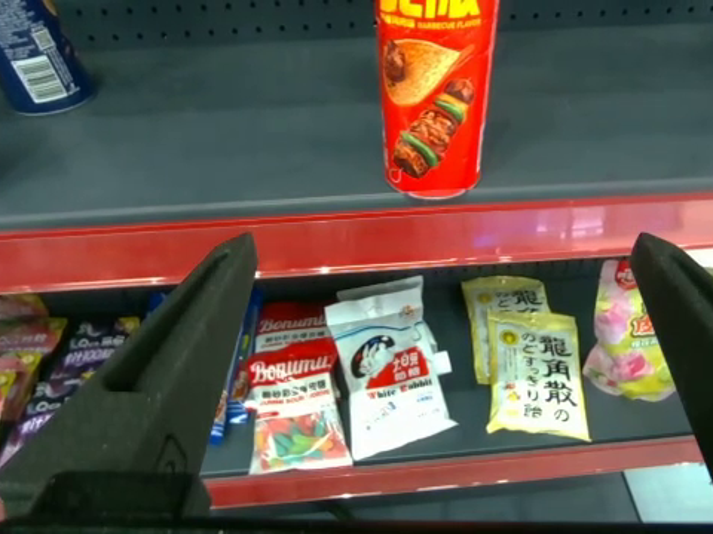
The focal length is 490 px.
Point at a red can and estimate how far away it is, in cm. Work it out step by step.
Position in the image: (435, 97)
Opposite edges: (382, 100), (487, 100)
Size in pixels = 487 - 382 = 105 px
True size: about 6.0 cm
Distance = focal length * true size / size in pixels = 490 * 6.0 / 105 = 28.0 cm
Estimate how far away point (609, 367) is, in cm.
66.3
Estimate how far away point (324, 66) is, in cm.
48.7
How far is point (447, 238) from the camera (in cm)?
32.2
